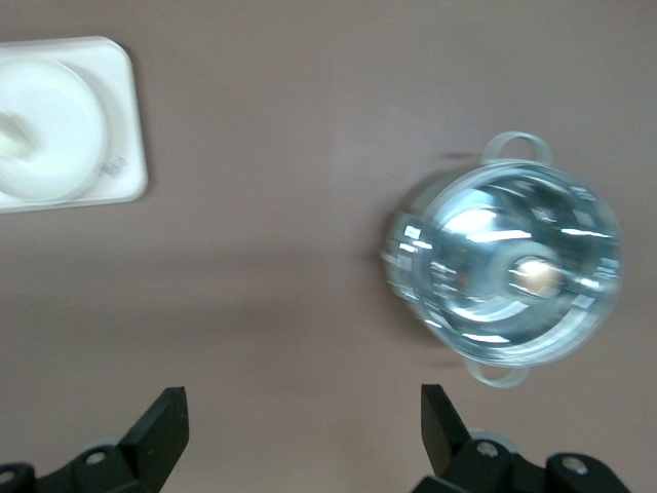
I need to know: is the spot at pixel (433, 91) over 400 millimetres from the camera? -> Yep.
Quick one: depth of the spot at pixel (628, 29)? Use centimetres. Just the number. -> 54.8
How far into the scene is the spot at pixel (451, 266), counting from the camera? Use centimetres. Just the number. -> 54.9
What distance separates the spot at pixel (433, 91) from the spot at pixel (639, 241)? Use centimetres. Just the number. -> 37.9
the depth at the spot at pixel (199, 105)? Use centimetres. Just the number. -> 55.8
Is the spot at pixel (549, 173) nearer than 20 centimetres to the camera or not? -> Nope.
